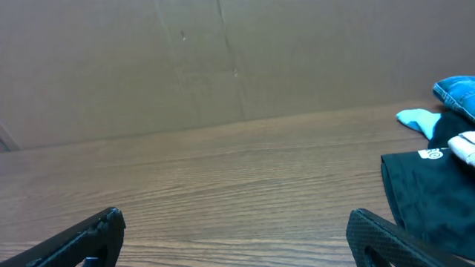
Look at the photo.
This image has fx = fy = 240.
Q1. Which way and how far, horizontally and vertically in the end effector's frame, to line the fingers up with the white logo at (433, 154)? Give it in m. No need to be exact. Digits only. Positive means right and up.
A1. +0.28, -0.10

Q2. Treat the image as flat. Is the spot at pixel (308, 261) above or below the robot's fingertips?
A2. below

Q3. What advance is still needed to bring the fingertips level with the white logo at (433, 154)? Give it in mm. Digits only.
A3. 228

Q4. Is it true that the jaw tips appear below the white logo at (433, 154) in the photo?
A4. yes

